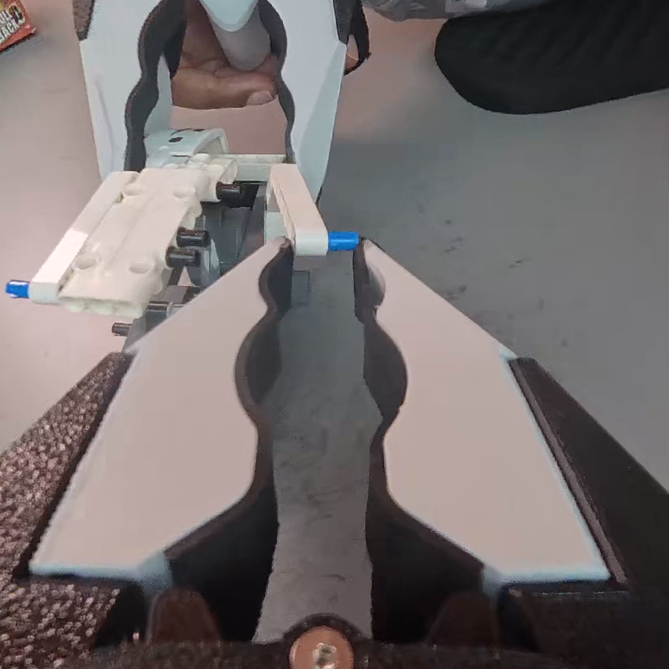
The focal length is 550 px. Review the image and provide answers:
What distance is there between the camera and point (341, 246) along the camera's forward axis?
0.137 meters

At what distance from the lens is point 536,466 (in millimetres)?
77

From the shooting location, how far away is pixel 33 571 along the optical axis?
0.065m

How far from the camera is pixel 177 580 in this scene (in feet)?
0.215

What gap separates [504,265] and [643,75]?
0.536 ft

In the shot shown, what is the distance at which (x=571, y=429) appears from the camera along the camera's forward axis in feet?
0.273

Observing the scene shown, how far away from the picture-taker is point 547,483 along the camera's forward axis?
0.247ft

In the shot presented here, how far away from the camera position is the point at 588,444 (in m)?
0.081

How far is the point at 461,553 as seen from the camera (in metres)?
0.067

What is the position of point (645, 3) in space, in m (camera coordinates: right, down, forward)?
(0.197, -0.210, 0.339)

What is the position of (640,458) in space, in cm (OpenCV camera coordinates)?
(10.3, 4.1, 18.9)

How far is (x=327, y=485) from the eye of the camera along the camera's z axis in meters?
0.197

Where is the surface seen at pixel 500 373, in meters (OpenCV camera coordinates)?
(0.028, 0.006, 0.093)
